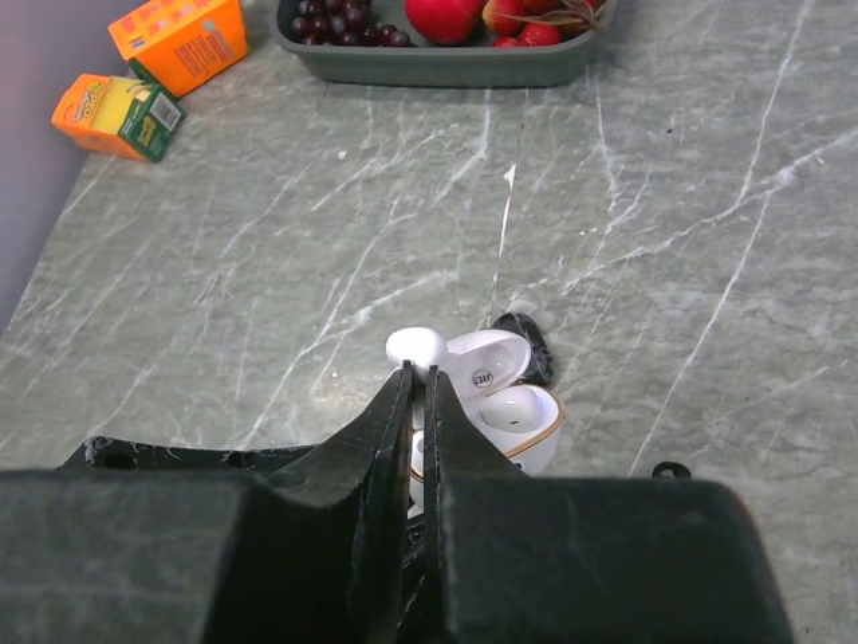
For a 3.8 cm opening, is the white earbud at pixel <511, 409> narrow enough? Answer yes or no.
yes

